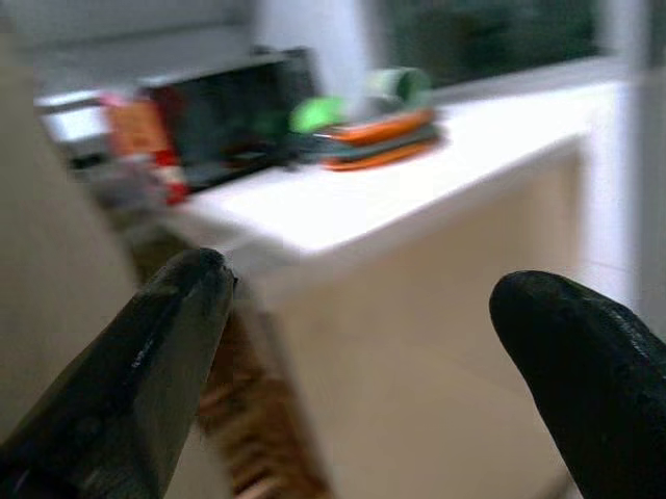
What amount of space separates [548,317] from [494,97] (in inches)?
34.24

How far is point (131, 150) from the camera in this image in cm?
85.0

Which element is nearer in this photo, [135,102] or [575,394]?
[575,394]

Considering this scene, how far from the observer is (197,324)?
3.17 inches

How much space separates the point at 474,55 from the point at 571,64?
1.009 ft

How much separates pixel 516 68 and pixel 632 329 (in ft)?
3.356

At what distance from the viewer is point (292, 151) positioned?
82.1cm

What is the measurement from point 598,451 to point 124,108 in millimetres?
942

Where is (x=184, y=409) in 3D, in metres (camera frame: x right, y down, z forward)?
(-0.027, 0.030, 0.076)

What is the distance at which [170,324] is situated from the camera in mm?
69

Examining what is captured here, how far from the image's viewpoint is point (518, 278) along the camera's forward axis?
0.309ft

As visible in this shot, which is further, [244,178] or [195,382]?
[244,178]

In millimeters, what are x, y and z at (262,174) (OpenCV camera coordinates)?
(-137, -142, 828)

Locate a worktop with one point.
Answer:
(429, 179)

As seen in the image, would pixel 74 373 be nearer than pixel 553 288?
Yes

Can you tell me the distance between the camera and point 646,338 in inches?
2.70

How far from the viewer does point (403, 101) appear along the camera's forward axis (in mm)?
877

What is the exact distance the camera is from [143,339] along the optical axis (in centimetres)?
6.6
